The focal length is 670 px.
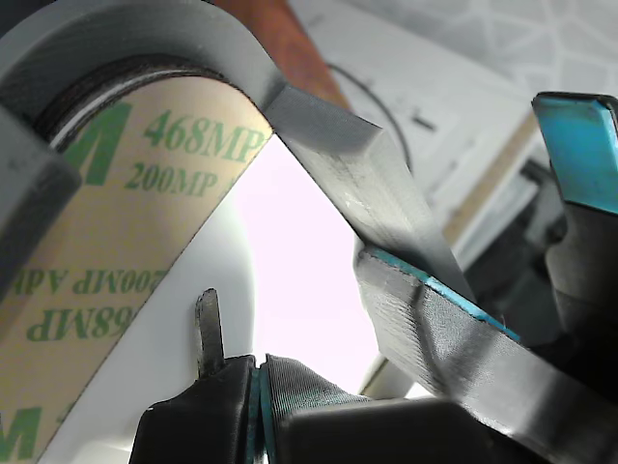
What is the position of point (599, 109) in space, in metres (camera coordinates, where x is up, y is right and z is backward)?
(0.030, 0.062, -0.132)

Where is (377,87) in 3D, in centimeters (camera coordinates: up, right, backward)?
(42.0, 14.9, -170.5)

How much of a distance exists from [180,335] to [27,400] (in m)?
0.032

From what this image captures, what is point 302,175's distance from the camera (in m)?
0.117

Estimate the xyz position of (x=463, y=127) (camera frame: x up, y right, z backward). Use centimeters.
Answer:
(30.8, 36.5, -165.2)

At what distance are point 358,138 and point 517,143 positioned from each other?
1.629m

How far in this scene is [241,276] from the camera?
0.387 feet

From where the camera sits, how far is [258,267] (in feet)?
0.396

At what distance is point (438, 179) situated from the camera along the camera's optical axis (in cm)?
160.3

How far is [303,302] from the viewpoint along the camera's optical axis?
0.454ft

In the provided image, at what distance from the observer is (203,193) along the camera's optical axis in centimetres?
9.8

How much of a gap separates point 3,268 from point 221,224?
0.162 ft

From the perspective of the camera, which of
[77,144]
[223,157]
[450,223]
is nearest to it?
[77,144]

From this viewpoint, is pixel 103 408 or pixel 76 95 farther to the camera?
pixel 103 408

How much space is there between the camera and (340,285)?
146 millimetres

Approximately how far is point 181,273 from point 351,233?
1.77 inches

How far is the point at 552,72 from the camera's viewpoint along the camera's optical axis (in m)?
1.991

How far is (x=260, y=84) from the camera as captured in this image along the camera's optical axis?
0.106 m

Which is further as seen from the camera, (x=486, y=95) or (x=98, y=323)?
(x=486, y=95)

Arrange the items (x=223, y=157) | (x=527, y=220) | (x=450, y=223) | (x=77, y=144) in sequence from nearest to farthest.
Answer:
(x=77, y=144), (x=223, y=157), (x=450, y=223), (x=527, y=220)

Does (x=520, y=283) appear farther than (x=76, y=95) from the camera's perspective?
Yes

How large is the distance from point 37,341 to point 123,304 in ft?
0.052
